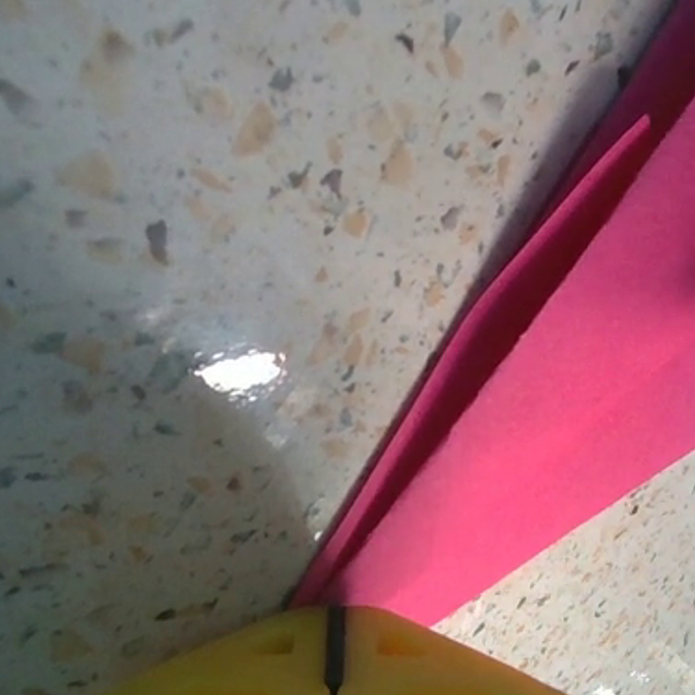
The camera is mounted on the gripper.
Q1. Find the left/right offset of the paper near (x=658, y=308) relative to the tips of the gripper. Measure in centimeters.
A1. Approximately 4.8 cm right.

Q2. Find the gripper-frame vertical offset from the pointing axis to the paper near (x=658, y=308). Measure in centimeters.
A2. Shift 3.4 cm up.

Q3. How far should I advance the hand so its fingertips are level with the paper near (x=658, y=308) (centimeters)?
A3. 3.3 cm from the fingertips.

